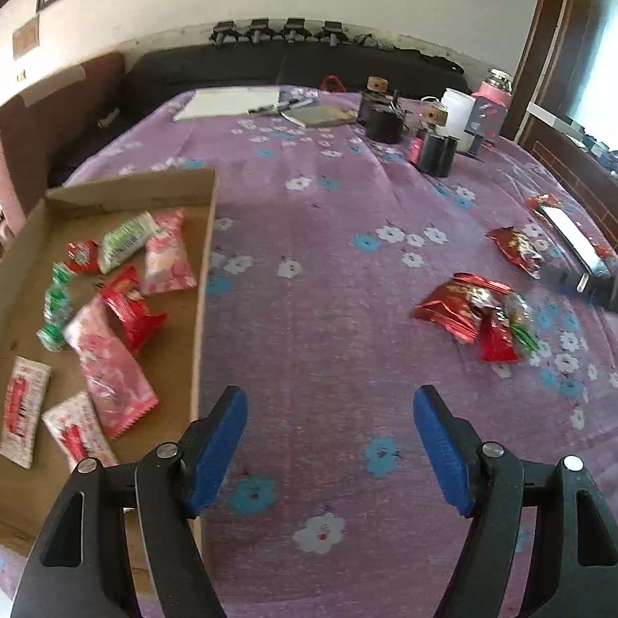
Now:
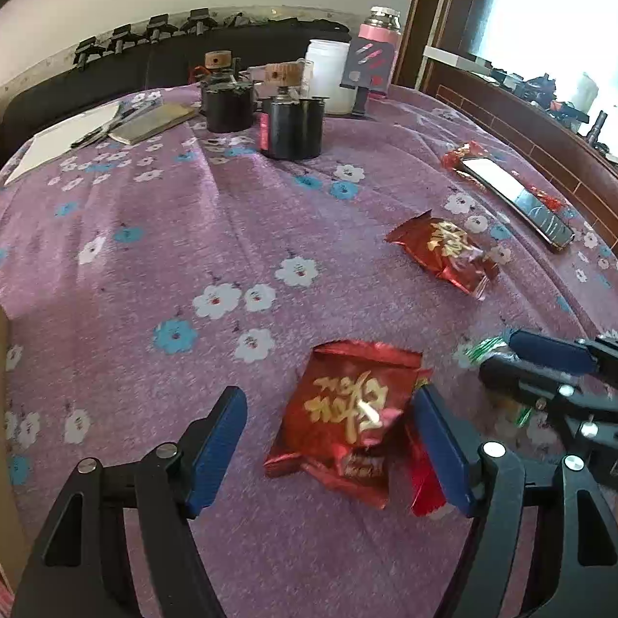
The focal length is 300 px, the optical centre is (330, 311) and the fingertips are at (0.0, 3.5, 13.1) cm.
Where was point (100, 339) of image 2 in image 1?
[314, 230]
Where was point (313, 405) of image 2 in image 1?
[450, 287]
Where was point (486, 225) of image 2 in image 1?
[547, 247]
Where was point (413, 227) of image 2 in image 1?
[502, 232]
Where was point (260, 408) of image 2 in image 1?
[416, 287]
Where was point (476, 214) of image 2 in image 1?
[542, 239]
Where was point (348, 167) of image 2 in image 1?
[465, 190]
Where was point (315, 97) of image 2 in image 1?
[452, 137]
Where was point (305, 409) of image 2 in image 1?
[446, 287]
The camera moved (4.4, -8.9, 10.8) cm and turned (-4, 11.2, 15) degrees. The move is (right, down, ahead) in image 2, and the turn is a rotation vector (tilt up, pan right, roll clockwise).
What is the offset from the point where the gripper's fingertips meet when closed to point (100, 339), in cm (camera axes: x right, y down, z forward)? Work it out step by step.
Same point in image 1: (314, 230)
Lens distortion: too large to triangulate
Depth ≈ 12.7 cm
Right of the camera ≈ -12.5 cm
Down from the camera ≈ 1.5 cm
From the fingertips = (right, down, depth) - fingertips = (-12.5, 1.5, 12.7) - (0.0, 3.5, 13.1) = (-12.5, -2.0, -0.4) cm
If I closed now, would that point be between the fingertips? no
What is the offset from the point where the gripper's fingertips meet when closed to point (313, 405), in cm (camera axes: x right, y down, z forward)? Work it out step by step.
Same point in image 1: (450, 287)
Lens distortion: small
Corrected for the turn = (450, 287) rotated by (4, -11.2, -15) degrees = (375, 246)
Disparity in y = 246 - 405 = -159 px
Pixels from centre = 246 - 311 = -65 px
Depth = (focal length × move down - pixels from centre × move ahead) / disparity = (300 × (-8.9) - (-65) × 10.8) / (-159) = (-2670 - (-702)) / (-159) = -1968 / (-159) = 12.4 cm
Right of the camera = (x - centre x) × depth / focal length = (313 - 330) × 12.4 / 300 = -0.7 cm
Down from the camera = (y - centre y) × depth / focal length = (405 - 311) × 12.4 / 300 = 3.9 cm
From the fingertips = (right, down, depth) - fingertips = (-0.7, 3.9, 12.4) - (0.0, 3.5, 13.1) = (-0.7, 0.4, -0.7) cm
If I closed now, would that point be between the fingertips? yes
